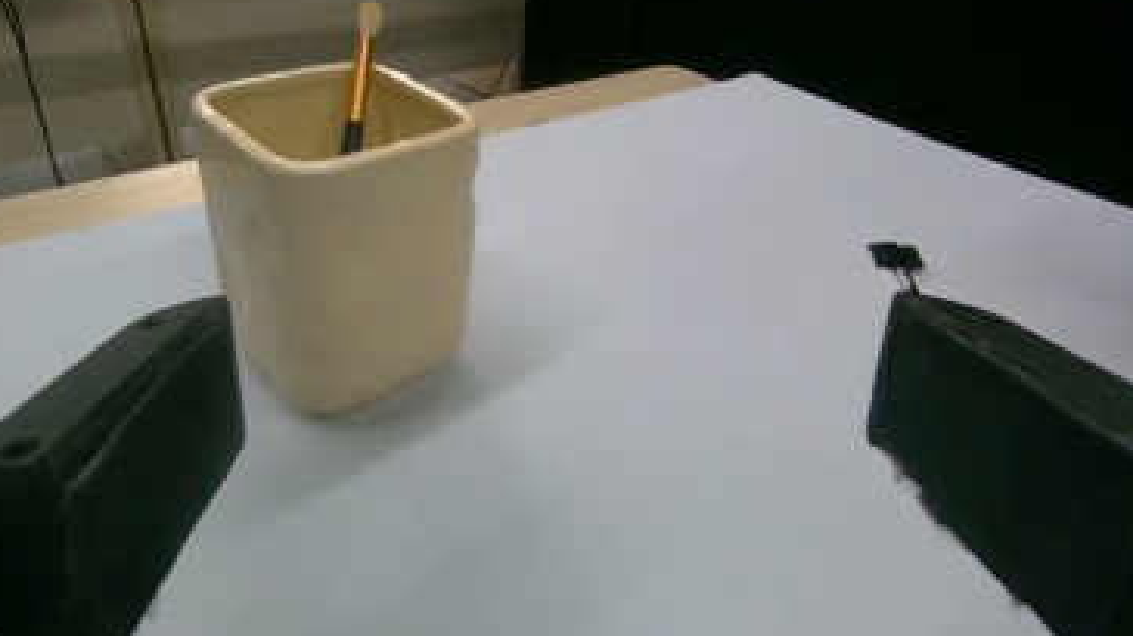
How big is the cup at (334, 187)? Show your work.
Physical span ≈ 13.2 cm
Edge pixels: (273, 73), (432, 368)
Span in pixels = √((432 − 273)² + (368 − 73)²) = 335 px
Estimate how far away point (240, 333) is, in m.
0.276
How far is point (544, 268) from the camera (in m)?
0.361
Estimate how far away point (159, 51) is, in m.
1.319
